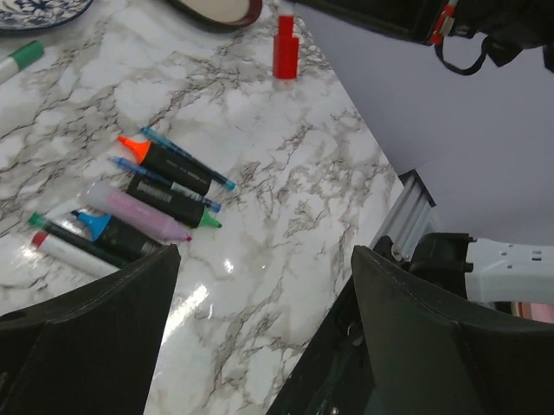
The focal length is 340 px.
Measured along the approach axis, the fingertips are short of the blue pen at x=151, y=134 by 0.198m.
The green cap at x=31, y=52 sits 0.292m from the gripper's fingertips.
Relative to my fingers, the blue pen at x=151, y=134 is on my left.
